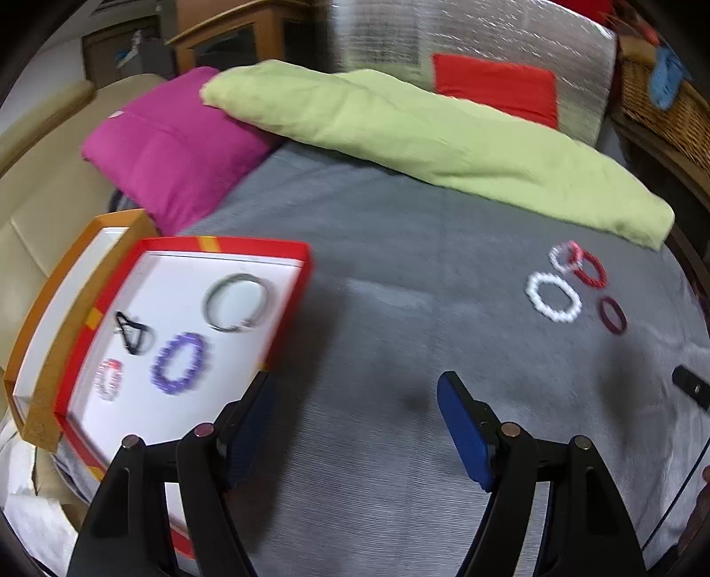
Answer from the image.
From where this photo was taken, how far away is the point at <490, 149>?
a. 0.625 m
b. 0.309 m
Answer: b
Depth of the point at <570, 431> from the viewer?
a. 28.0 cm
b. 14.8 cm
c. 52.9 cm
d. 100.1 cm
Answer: b
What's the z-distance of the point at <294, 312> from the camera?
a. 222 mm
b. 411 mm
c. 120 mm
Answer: a
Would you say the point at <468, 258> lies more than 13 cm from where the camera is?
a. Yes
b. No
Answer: a
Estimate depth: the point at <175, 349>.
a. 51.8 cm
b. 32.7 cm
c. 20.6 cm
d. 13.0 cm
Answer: c
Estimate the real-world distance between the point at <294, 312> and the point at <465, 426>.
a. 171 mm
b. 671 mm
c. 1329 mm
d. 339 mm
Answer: a
